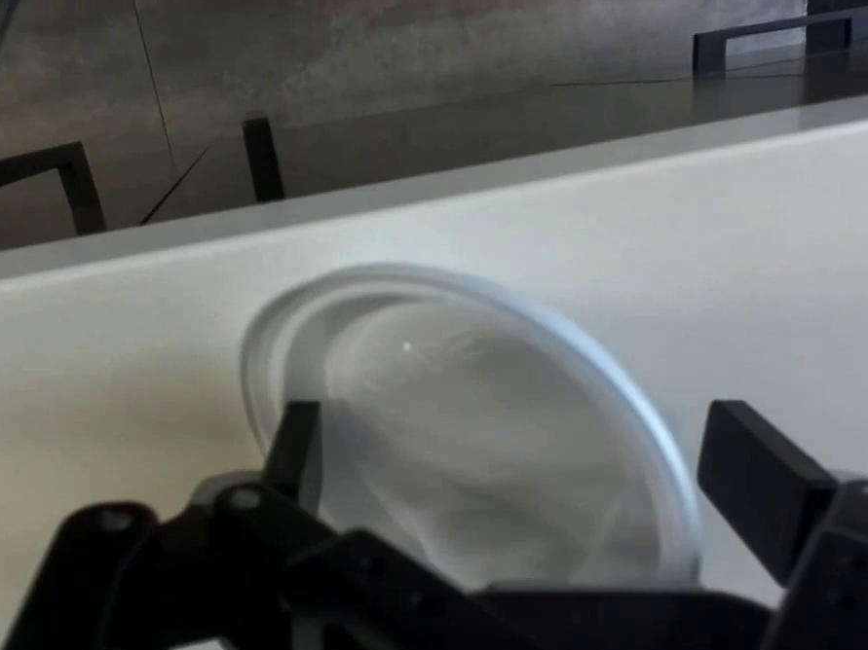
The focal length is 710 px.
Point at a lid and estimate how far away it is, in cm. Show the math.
Pixel: (502, 460)
Endpoints: (252, 426), (664, 426)
Span in the image = 664 - 252 = 412 px
Actual span ≈ 9.4 cm
Distance = focal length × actual span / span in the image = 710 × 9.4 / 412 = 16.2 cm
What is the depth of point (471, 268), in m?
0.15
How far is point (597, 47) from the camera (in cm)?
99.7
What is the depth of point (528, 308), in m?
0.16
